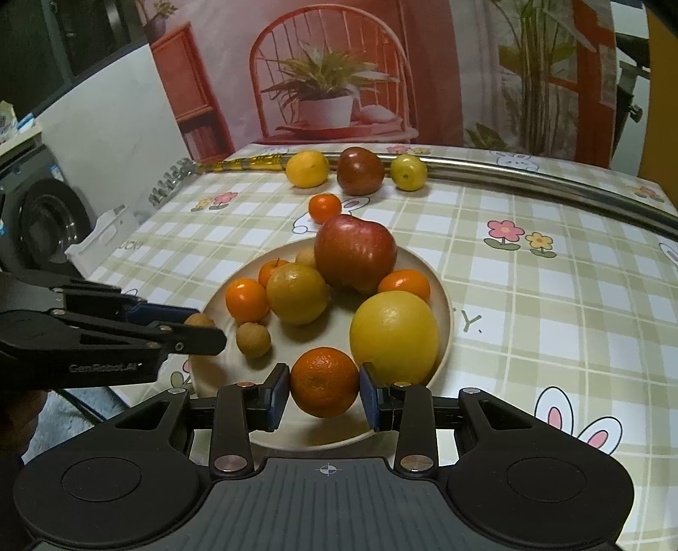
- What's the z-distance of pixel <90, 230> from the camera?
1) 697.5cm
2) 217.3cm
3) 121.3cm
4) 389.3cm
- 3
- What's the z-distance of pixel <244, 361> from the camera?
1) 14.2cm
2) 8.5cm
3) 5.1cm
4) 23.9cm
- 4
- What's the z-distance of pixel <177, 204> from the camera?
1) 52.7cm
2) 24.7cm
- 1
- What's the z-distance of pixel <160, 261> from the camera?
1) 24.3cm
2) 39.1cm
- 2
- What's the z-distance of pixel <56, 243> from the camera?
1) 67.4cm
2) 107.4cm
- 2
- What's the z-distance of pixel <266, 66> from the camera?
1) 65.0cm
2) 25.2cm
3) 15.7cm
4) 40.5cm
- 1
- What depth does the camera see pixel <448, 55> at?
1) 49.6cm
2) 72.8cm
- 1
